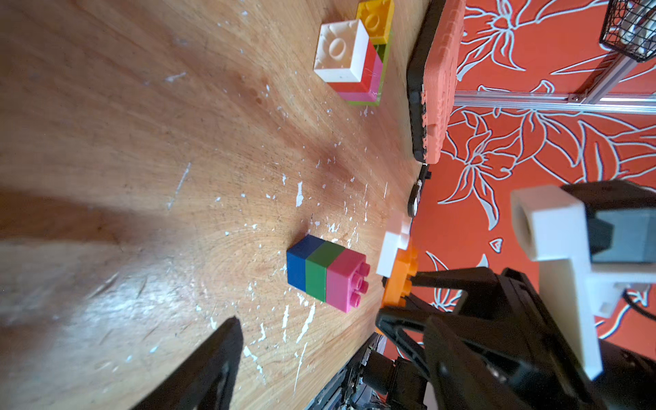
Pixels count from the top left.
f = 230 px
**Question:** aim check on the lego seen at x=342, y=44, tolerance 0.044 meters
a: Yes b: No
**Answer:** b: No

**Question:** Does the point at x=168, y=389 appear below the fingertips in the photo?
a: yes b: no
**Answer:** a: yes

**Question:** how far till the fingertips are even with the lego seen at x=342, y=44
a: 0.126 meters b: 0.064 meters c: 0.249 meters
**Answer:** a: 0.126 meters

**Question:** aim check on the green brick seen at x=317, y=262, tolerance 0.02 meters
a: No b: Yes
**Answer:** a: No

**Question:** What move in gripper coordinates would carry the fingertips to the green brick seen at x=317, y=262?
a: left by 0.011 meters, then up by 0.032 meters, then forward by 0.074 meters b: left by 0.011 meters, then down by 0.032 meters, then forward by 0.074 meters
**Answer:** b: left by 0.011 meters, then down by 0.032 meters, then forward by 0.074 meters

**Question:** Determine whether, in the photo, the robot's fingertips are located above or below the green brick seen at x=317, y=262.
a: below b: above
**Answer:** a: below

